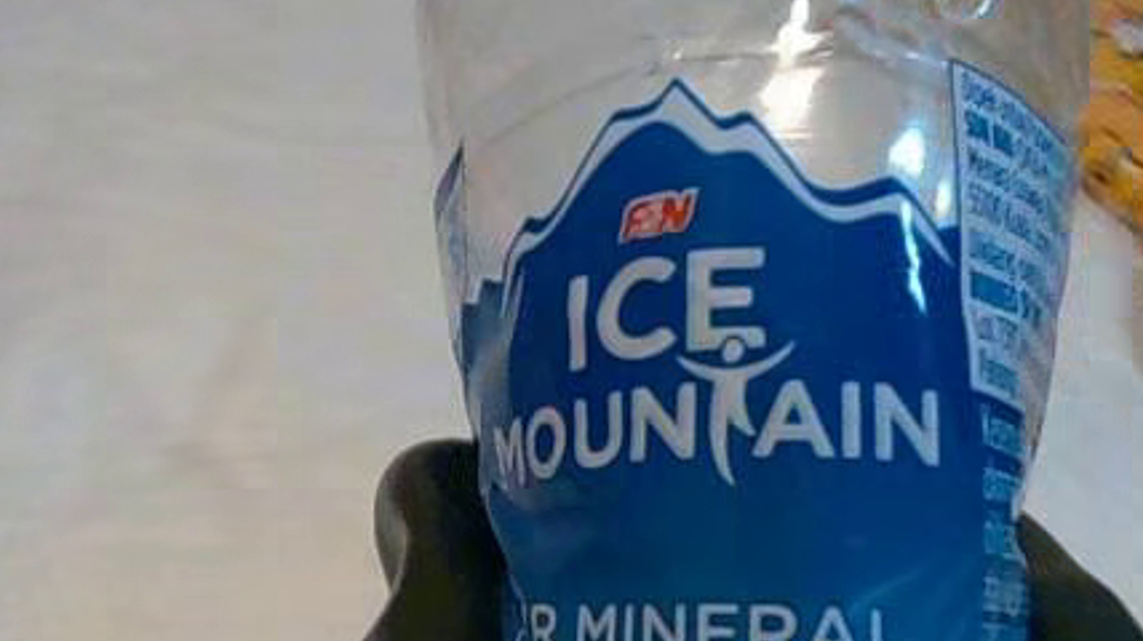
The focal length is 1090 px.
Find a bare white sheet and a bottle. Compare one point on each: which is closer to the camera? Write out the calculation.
Bare white sheet: pixel (105, 337), depth ≈ 38.7 cm
Bottle: pixel (759, 52), depth ≈ 7.0 cm
Depths: 7.0 < 38.7
Answer: bottle
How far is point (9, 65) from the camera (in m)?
0.566
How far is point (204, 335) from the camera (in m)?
0.397
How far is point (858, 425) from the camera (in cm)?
6.3
